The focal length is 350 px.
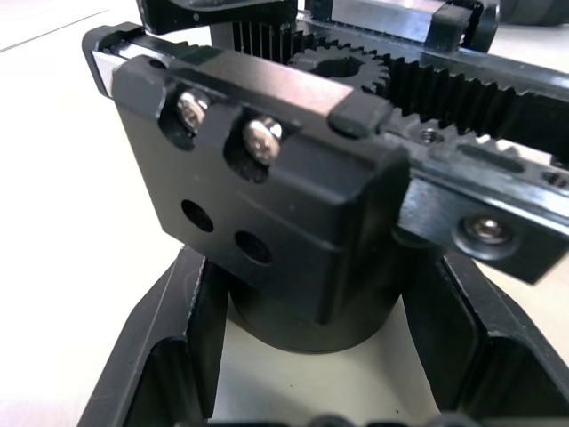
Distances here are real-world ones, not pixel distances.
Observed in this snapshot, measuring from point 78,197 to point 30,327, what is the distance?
4.6cm

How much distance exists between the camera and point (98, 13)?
245 mm

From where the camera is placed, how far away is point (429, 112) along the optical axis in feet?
0.20

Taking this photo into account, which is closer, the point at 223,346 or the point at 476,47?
the point at 476,47

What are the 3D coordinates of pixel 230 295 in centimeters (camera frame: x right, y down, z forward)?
(-1.3, 2.1, 8.6)

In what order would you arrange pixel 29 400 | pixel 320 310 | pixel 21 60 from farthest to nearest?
1. pixel 21 60
2. pixel 29 400
3. pixel 320 310

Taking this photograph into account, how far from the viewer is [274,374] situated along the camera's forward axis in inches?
3.22

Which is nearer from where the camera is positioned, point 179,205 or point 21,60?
point 179,205

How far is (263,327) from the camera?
0.262ft

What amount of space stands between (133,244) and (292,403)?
63 millimetres

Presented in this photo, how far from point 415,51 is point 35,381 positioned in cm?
10.4

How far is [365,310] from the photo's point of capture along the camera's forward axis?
6.9 centimetres

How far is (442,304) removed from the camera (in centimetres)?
6.6

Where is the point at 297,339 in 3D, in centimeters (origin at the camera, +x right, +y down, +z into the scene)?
(0.3, 2.8, 7.8)

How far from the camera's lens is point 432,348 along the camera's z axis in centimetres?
7.0

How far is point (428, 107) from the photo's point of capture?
0.06m

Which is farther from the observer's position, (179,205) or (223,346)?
(223,346)

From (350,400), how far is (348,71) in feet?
0.23

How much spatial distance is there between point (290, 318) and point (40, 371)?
60 mm

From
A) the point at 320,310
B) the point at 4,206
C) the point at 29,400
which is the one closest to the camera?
the point at 320,310

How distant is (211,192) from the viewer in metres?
0.05

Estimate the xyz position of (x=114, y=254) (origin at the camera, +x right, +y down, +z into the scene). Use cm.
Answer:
(-5.0, 1.3, 10.2)

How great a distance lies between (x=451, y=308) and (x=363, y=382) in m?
0.03
